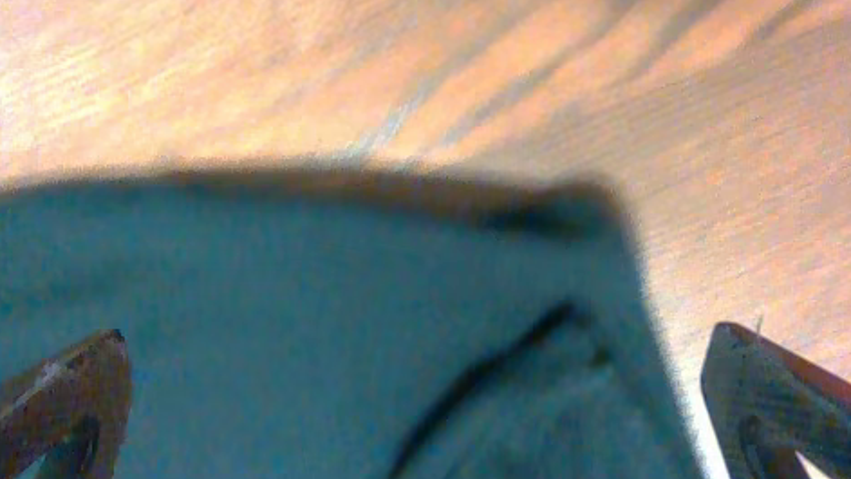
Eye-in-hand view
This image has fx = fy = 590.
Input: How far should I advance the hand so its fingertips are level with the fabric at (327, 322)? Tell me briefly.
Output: I'd say 13.7 cm.
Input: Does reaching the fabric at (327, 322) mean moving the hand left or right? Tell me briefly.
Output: My answer: left.
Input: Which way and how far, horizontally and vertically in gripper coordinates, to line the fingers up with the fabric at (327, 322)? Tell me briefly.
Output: Move 3.9 cm left and 10.4 cm down.
